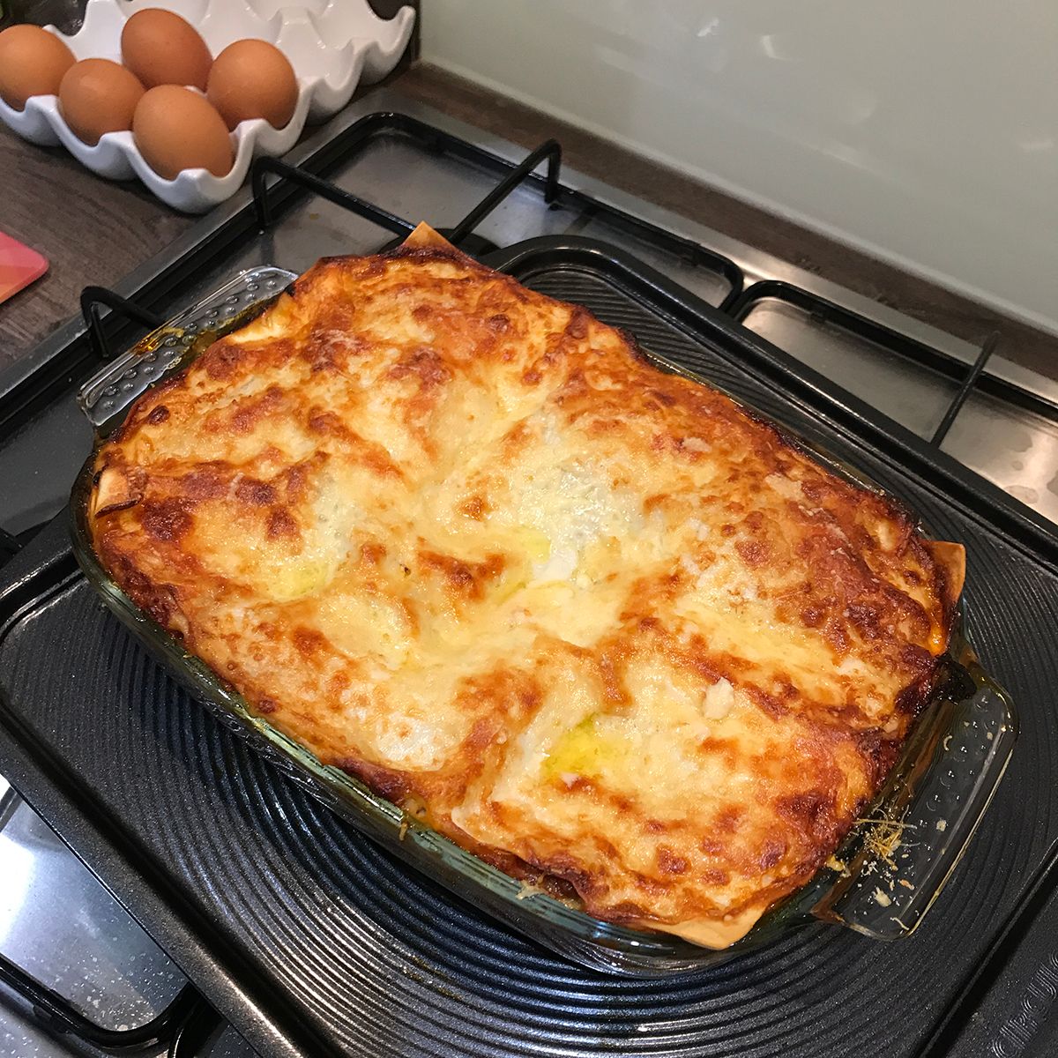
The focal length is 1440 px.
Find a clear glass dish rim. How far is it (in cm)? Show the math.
Pixel: (427, 838)
Edges: (70, 533), (935, 895)
Span in the image = √((935 − 70)² + (895 − 533)²) = 938 px
Real span ≈ 31.5 cm
Depth = focal length × real span ÷ span in the image = 1440 × 31.5 ÷ 938 = 48.4 cm
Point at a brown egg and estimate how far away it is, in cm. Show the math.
Pixel: (181, 132)
Edges: (137, 104), (231, 167)
Span in the image = √((231 − 137)² + (167 − 104)²) = 113 px
Real span ≈ 6.0 cm
Depth = focal length × real span ÷ span in the image = 1440 × 6.0 ÷ 113 = 76.5 cm
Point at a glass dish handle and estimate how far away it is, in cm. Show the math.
Pixel: (929, 815)
Edges: (861, 932), (1001, 689)
Span in the image = √((1001 − 861)² + (932 − 689)²) = 280 px
Real span ≈ 9.5 cm
Depth = focal length × real span ÷ span in the image = 1440 × 9.5 ÷ 280 = 48.9 cm
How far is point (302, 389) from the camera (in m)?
0.572
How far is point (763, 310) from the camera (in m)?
0.762
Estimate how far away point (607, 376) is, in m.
0.582
